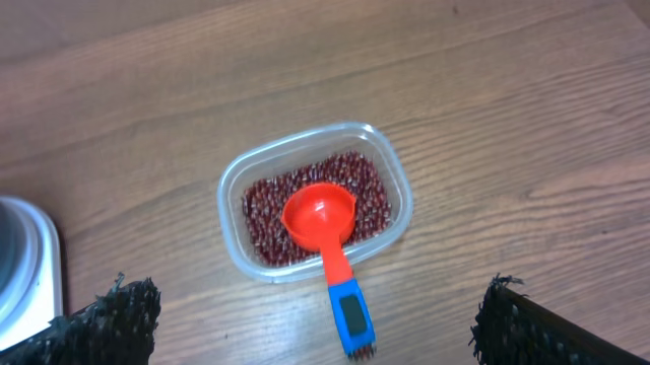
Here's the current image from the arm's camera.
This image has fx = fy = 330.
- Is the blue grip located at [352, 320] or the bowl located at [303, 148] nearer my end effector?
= blue grip
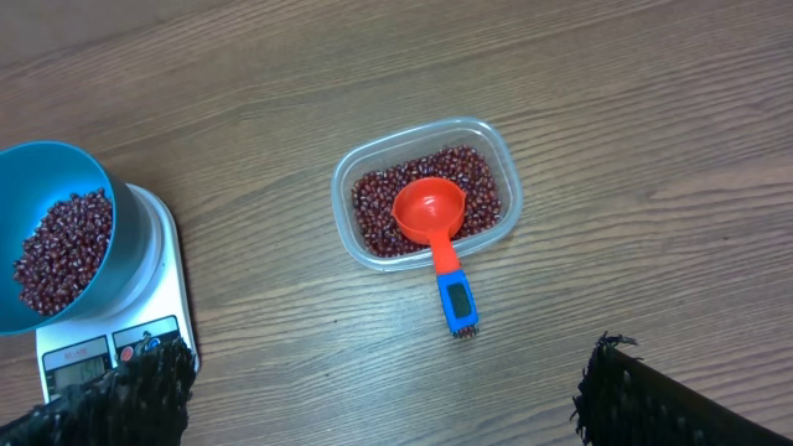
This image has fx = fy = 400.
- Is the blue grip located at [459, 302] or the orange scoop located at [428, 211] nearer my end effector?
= blue grip
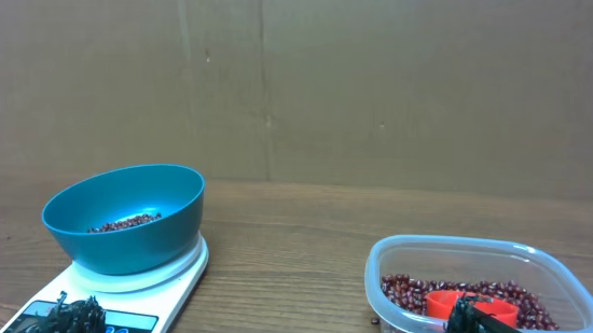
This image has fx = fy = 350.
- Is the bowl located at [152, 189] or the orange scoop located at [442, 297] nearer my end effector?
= orange scoop
